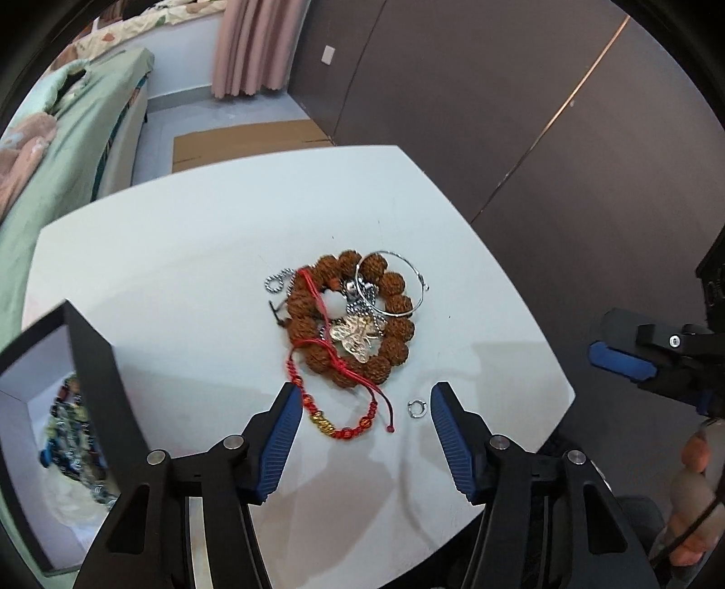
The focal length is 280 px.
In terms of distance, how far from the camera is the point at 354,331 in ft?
0.577

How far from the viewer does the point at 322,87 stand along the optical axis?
0.938m

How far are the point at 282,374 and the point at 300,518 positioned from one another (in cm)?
8.5

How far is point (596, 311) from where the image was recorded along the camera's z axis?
43.1 centimetres

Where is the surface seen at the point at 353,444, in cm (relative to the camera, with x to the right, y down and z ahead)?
(-0.7, 7.4, 14.8)

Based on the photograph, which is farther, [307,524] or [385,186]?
[385,186]

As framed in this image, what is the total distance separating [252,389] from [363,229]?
0.503 feet

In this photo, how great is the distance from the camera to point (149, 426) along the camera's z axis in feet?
0.371

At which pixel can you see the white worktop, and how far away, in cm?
[181,281], 15.8 cm

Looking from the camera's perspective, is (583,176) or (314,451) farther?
(583,176)

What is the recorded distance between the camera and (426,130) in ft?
2.110

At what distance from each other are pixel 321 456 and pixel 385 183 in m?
0.253

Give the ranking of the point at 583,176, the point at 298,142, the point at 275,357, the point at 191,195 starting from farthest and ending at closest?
the point at 298,142 > the point at 583,176 > the point at 191,195 > the point at 275,357

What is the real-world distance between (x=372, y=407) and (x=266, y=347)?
7.2cm

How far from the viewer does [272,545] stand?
105mm

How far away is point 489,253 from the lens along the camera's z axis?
0.858 feet

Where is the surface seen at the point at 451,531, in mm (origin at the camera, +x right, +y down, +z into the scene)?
(55, 138, 132)

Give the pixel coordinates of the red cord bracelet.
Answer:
[338,399]

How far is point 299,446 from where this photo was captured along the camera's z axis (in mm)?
139
